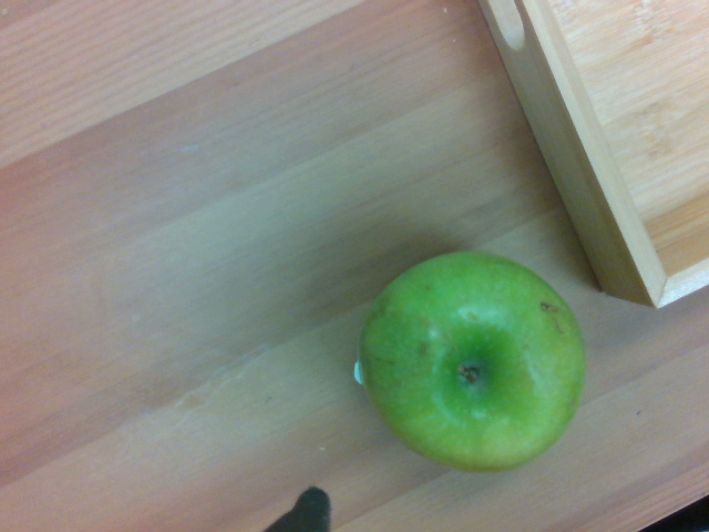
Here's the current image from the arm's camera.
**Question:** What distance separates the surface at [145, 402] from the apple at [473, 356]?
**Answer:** They're about 12.5 cm apart.

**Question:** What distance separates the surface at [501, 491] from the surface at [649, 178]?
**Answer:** They're about 13.2 cm apart.

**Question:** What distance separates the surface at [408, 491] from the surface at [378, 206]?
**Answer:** They're about 10.9 cm apart.

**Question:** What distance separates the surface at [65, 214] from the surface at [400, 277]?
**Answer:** They're about 12.3 cm apart.

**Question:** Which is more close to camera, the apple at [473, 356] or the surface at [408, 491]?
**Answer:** The apple at [473, 356] sits closer.

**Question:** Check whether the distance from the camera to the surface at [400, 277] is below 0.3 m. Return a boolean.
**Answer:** true

